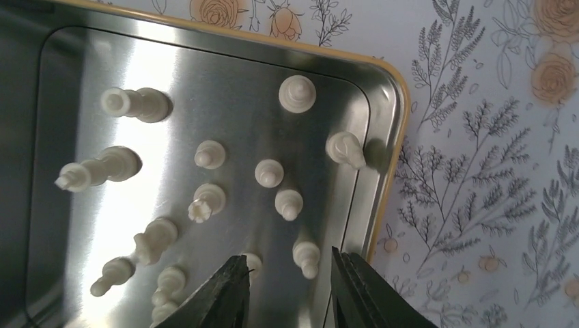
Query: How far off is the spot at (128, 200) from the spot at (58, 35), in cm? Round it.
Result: 9 centimetres
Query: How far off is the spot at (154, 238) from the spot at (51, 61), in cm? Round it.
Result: 11 centimetres
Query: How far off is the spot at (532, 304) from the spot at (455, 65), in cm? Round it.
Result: 17 centimetres
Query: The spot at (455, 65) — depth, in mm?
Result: 168 millimetres
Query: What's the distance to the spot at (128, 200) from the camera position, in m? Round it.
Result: 0.17 metres
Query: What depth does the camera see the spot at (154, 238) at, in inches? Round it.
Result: 6 inches
